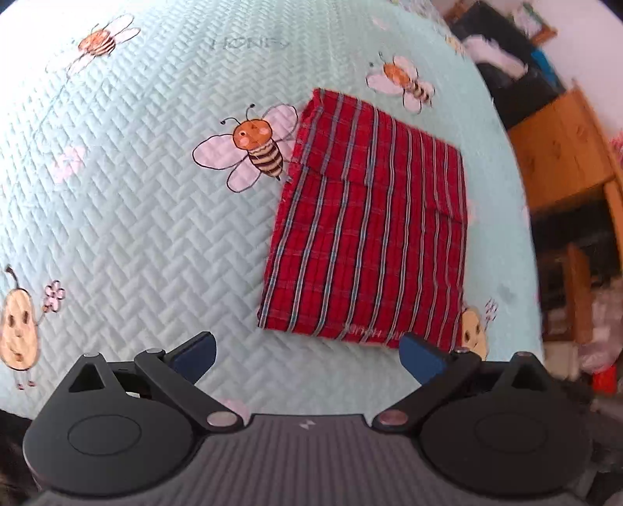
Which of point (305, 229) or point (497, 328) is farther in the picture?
point (497, 328)

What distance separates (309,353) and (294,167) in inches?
8.24

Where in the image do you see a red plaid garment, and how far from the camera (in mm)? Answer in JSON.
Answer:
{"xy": [370, 226], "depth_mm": 312}

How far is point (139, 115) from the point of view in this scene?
0.292m

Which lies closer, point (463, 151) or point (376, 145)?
point (376, 145)

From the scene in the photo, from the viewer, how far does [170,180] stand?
0.292 m

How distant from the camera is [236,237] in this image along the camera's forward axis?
0.303 m

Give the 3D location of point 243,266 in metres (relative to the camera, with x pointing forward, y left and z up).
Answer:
(0.299, 0.072, 0.003)

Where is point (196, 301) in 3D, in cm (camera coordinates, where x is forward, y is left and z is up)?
(27.7, 11.7, -3.2)

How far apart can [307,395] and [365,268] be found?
0.149 m

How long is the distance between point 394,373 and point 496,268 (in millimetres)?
268

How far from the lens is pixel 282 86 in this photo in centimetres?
36.8

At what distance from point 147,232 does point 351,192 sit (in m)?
0.231

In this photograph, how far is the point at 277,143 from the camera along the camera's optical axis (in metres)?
0.344

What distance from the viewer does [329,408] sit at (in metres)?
0.297

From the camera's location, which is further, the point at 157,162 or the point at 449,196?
the point at 449,196

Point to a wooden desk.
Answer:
(565, 156)

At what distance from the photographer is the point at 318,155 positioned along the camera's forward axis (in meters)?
0.320

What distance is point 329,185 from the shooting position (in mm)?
324

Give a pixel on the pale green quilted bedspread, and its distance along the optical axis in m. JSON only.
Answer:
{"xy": [136, 214], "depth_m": 0.272}
